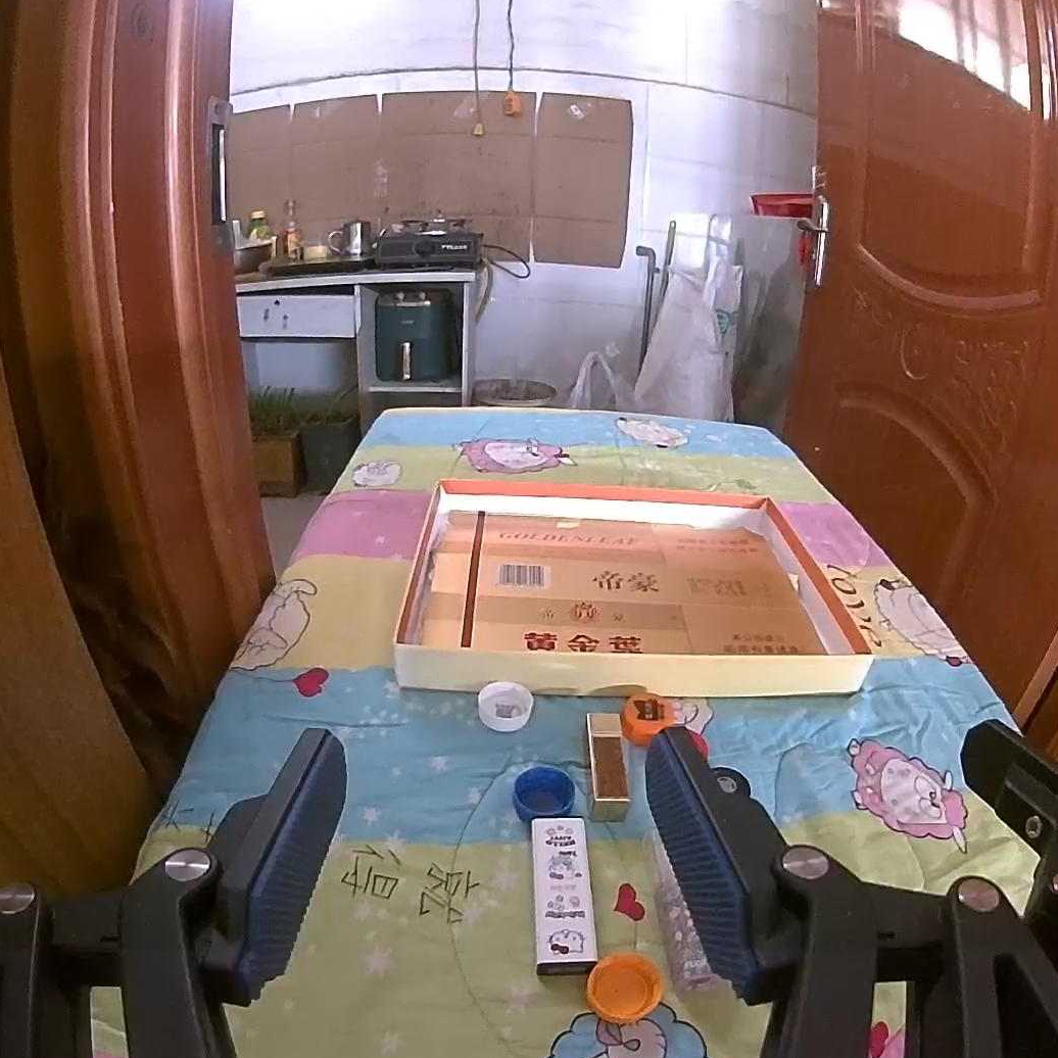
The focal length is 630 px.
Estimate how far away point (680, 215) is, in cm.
195.1
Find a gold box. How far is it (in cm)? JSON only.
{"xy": [608, 765], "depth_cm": 30.0}
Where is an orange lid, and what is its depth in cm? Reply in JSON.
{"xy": [623, 984], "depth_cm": 21.1}
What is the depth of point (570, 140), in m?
1.815
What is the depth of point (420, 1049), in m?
0.190
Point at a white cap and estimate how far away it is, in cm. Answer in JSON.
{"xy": [506, 707], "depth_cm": 35.0}
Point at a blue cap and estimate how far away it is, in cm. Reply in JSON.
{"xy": [543, 794], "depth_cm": 29.9}
